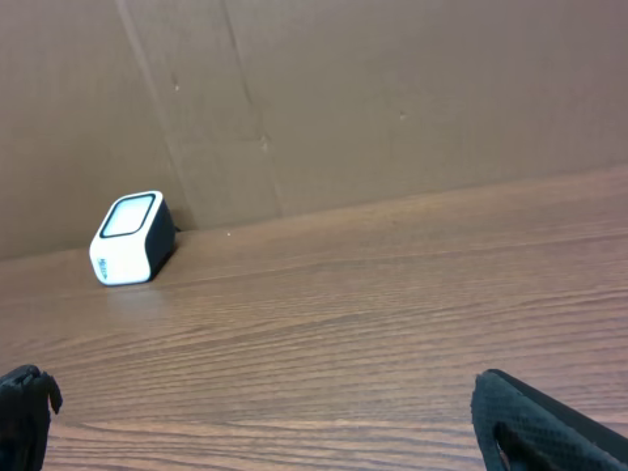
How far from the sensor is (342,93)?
0.569 m

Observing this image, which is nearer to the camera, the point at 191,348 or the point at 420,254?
the point at 191,348

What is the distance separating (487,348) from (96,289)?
0.498m

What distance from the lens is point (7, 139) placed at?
66.5cm

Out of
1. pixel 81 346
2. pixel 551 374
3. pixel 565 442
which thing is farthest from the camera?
pixel 81 346

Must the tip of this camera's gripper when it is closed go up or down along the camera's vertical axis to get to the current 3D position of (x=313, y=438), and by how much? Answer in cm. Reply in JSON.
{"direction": "down", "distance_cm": 10.8}

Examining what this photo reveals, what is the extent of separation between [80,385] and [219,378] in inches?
5.91

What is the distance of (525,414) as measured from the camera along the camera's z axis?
0.080m

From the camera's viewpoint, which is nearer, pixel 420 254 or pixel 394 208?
pixel 420 254

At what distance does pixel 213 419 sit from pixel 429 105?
45.3 cm

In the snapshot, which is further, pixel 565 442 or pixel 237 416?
pixel 237 416

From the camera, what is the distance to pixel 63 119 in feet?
2.082

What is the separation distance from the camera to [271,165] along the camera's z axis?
24.74 inches

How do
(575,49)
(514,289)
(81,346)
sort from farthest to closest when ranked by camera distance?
(575,49)
(81,346)
(514,289)

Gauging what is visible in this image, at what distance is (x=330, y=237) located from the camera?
565 millimetres

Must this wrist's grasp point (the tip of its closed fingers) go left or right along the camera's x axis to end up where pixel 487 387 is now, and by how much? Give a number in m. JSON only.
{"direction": "right", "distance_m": 0.046}

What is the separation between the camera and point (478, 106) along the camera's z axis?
0.558 meters

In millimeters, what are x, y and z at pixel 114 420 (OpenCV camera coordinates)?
(-172, 159, 348)

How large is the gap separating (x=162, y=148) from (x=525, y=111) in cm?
50.3

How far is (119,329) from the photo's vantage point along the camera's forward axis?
47.3 cm

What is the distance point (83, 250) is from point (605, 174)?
2.610 feet

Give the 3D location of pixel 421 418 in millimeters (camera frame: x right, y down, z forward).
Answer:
(73, 125, 298)

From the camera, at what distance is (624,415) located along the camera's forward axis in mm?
276

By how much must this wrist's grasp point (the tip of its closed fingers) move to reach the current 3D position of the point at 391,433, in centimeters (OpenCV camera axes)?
(6.2, 9.9, 19.7)

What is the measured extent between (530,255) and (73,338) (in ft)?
1.662

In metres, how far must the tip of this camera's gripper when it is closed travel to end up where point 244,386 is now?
0.282

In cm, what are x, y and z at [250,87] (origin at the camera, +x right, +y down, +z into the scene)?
(-8.9, -20.5, 57.8)
